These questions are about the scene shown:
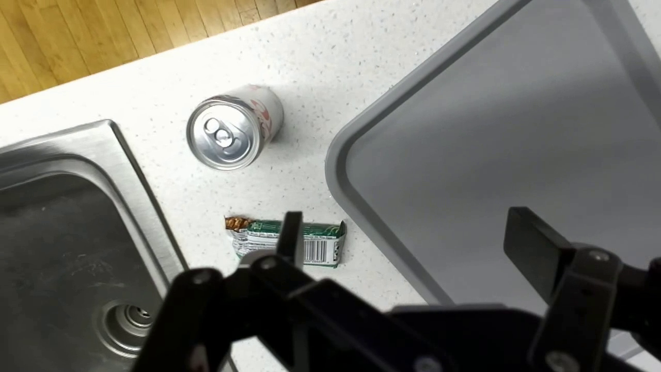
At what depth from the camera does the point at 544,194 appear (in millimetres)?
387

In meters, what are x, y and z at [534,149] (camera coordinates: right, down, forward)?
(0.198, -0.032, 0.373)

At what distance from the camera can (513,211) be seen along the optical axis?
0.153m

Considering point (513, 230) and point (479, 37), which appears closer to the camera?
point (513, 230)

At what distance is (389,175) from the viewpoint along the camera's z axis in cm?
38.7

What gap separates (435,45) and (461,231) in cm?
19.3

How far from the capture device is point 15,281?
1.492 feet

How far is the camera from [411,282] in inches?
16.24

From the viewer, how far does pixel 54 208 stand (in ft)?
1.376

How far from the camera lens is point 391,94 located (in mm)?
345

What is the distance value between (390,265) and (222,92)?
0.257 m

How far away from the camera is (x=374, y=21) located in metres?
0.343

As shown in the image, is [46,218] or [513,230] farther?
[46,218]

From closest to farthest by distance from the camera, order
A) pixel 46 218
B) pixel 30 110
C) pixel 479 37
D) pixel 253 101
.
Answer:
1. pixel 253 101
2. pixel 479 37
3. pixel 30 110
4. pixel 46 218

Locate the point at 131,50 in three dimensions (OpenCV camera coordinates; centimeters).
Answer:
(-65.2, -42.3, 121.6)

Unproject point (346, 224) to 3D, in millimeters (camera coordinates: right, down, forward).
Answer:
(14, 46, 410)

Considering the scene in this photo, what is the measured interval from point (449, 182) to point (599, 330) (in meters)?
0.319

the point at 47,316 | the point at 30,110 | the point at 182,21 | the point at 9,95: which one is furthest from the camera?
the point at 9,95

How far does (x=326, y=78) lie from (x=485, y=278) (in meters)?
0.278

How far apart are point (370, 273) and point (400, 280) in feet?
0.118

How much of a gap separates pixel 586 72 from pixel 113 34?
1319mm

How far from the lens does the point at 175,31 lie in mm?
1193
